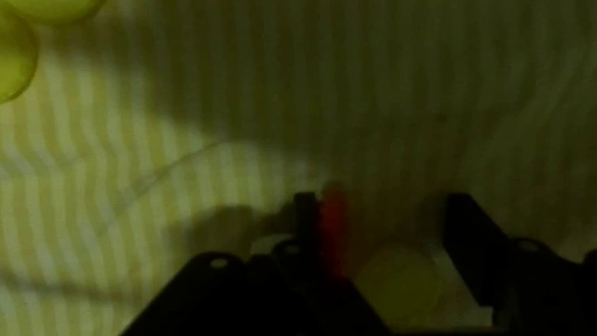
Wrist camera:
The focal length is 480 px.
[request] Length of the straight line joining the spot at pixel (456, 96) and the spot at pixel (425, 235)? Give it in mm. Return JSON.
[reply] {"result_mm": 49}
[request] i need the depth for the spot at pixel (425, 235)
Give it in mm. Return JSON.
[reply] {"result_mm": 165}
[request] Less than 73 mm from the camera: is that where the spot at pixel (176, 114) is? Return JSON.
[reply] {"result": false}
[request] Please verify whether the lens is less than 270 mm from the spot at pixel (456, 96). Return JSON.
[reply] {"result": true}
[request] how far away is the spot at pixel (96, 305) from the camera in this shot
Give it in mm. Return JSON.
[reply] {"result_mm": 165}
